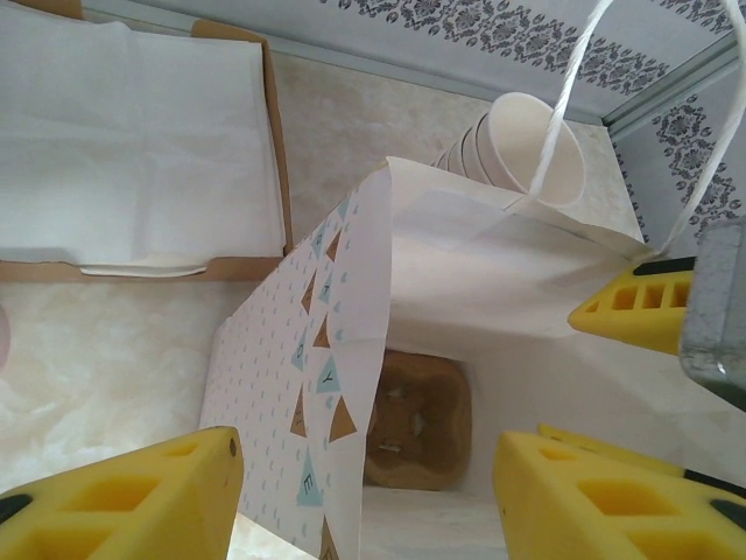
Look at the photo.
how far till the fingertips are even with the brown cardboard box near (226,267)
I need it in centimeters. 24.8 centimeters
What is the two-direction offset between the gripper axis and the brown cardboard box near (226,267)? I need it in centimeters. left by 10.8 centimeters; down by 7.0 centimeters
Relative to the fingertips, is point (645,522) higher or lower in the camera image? lower
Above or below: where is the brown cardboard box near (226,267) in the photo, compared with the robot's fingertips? above
